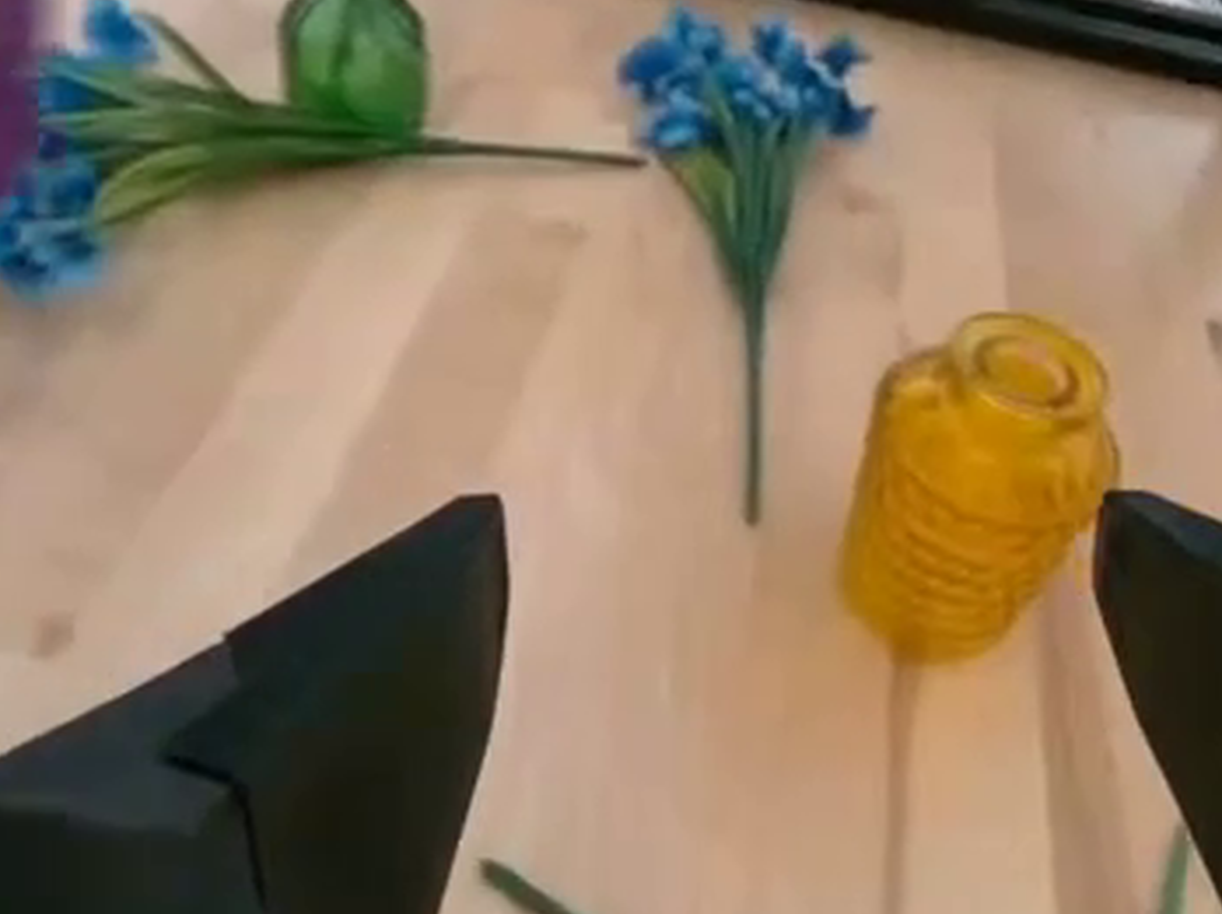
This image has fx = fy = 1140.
Operator: To slip past the yellow vase located at [989, 453] without contact, should the gripper travel along the right or left part of the frame? Return JSON.
Robot: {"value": "left"}
Operator: After rotating the image 180 degrees, does the green vase located at [351, 33] appear to the left of the yellow vase located at [989, 453]? Return JSON.
Robot: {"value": "no"}
Operator: If your eyes travel up the frame, which of the yellow vase located at [989, 453] or the blue flower sprig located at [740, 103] is the final one they meet? Return JSON.
Robot: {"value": "the blue flower sprig"}
Operator: Viewing this image upside down (turned, not mirrored), which side of the blue flower sprig is the green vase located at [351, 33] on, left or right? Return JSON.
Robot: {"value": "right"}
Operator: Adding atmospheric haze in post, where far objects fade toward gray, which of the yellow vase located at [989, 453] or the blue flower sprig would keep more of its original color? Return JSON.
Robot: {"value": "the yellow vase"}
